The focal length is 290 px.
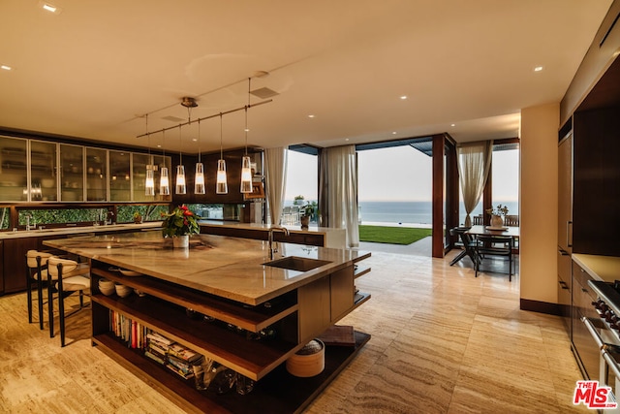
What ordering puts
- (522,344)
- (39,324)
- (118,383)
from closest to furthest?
(118,383), (522,344), (39,324)

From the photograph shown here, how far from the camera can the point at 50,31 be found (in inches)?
73.1

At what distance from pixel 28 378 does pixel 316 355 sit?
226cm

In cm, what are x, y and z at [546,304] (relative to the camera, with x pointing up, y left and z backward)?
(-118, -284, -343)

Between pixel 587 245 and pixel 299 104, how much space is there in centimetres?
314

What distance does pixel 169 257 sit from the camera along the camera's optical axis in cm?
247

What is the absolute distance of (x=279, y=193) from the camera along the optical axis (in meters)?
6.88

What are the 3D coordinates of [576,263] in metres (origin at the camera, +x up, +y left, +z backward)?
(-0.45, -2.12, -2.27)

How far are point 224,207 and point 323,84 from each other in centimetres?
487

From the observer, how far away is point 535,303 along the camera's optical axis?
11.4 feet

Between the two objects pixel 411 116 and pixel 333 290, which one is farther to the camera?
pixel 411 116

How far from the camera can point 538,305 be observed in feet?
11.4

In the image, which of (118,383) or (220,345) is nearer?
(220,345)

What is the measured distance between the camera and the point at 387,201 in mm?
40656

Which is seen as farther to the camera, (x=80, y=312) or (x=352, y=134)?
(x=352, y=134)

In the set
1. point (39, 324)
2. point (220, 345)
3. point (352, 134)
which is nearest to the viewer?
point (220, 345)

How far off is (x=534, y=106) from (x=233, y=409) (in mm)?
4382

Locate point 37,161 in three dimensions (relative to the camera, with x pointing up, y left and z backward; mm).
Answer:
(747, 4474, -4688)

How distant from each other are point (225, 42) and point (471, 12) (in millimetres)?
1600

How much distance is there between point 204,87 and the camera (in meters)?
2.83

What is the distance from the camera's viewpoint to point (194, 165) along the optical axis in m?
7.07

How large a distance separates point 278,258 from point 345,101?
2038mm

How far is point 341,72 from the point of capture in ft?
8.36
